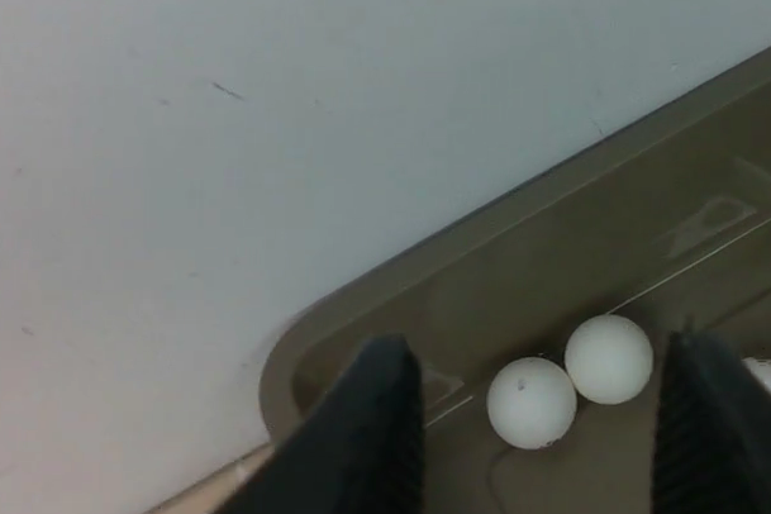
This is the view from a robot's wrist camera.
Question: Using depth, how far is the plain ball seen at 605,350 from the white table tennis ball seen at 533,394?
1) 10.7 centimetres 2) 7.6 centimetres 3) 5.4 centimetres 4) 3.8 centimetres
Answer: 4)

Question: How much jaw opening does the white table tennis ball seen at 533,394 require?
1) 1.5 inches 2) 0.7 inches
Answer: 1)

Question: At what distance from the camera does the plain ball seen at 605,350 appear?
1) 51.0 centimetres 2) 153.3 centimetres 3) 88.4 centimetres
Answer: 1)

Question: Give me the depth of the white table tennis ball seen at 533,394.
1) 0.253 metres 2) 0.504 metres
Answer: 2)

